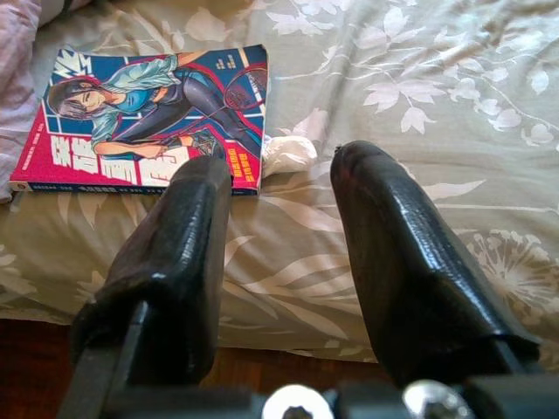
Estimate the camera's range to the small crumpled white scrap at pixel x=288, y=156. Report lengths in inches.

11.1 in.

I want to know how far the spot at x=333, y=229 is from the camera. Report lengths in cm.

Roughly 28.6 cm.

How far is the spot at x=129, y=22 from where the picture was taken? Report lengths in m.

Roughly 0.383 m.

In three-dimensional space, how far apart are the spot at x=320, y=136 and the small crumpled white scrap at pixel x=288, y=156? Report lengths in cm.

roughly 4.6 cm

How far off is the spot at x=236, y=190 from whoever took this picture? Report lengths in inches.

The camera is 11.1 in from the spot at x=236, y=190.

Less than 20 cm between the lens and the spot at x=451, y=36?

no

